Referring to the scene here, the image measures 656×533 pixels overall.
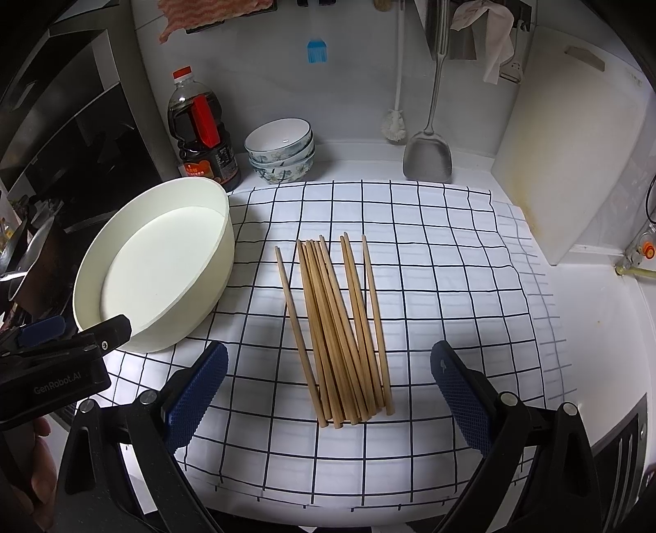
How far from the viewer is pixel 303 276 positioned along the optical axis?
0.319 metres

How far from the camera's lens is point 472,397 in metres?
0.069

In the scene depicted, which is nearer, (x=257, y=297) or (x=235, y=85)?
(x=257, y=297)

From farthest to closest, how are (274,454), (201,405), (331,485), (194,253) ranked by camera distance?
1. (194,253)
2. (274,454)
3. (331,485)
4. (201,405)

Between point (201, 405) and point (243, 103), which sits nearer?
point (201, 405)

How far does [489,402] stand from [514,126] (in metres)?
0.547

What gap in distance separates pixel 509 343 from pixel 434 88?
39.6cm

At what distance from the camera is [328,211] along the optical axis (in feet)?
1.255

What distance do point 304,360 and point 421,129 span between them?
459 mm

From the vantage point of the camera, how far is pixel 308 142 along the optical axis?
1.213ft

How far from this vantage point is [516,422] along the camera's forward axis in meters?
0.051

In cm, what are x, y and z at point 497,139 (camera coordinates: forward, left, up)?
(39.8, -36.9, 30.7)

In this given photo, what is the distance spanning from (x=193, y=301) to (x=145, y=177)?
37.9 centimetres

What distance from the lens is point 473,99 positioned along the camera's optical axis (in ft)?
1.111

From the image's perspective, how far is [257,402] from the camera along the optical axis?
23.5 centimetres

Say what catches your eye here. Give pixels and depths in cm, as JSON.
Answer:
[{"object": "empty round tray", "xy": [228, 245], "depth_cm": 28.6}, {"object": "bench", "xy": [451, 262], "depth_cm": 32.3}]

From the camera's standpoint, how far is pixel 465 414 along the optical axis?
0.234ft

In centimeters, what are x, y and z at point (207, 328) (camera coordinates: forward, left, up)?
(28.5, 15.3, -6.0)
